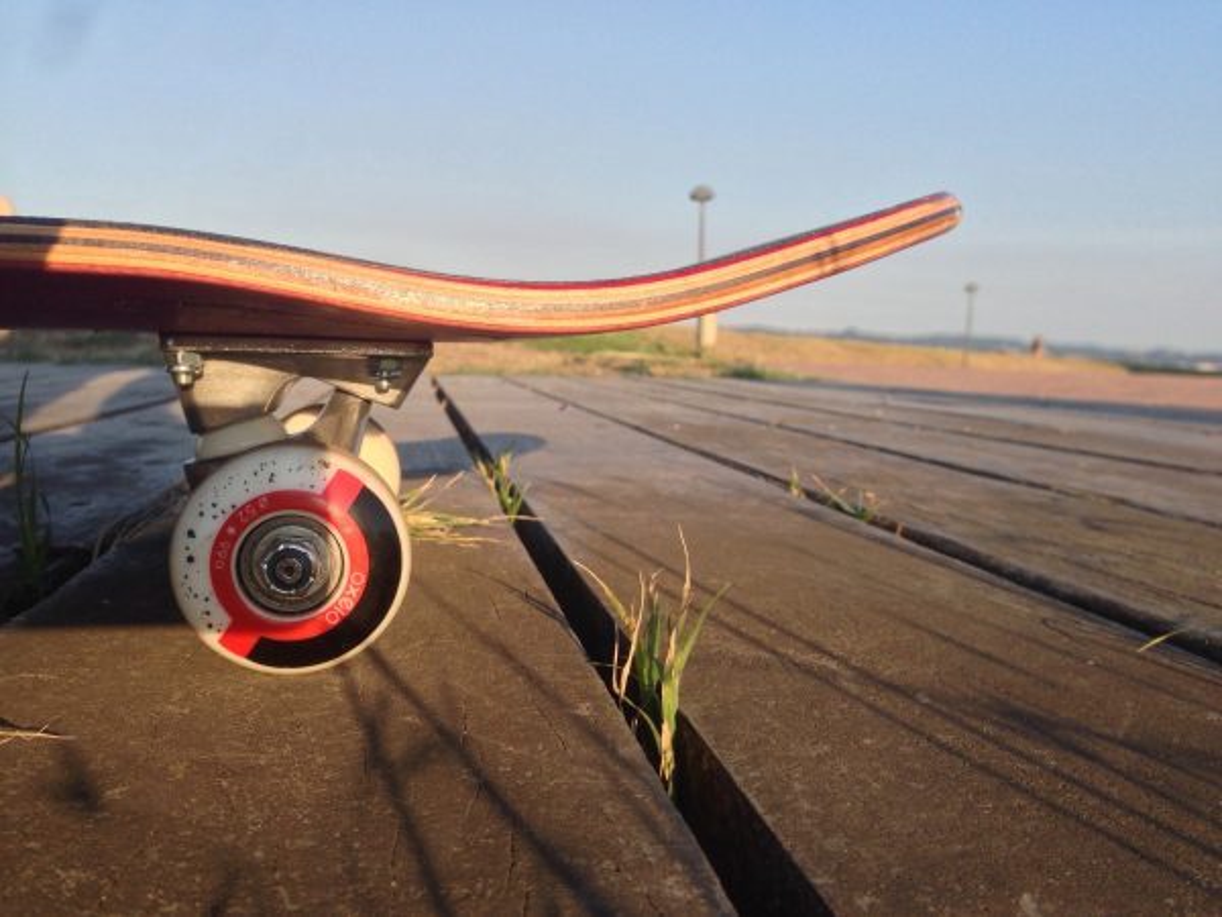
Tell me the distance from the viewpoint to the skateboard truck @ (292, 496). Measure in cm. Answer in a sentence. In camera coordinates, the skateboard truck @ (292, 496) has a depth of 30.9 cm.
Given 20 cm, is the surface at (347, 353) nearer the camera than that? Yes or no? No.
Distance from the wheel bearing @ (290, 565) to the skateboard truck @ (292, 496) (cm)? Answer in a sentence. The real-world distance between the skateboard truck @ (292, 496) and the wheel bearing @ (290, 565) is approximately 1.5 cm.
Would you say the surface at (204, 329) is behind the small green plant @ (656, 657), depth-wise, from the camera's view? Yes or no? Yes.
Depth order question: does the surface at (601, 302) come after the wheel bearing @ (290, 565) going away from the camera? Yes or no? Yes.
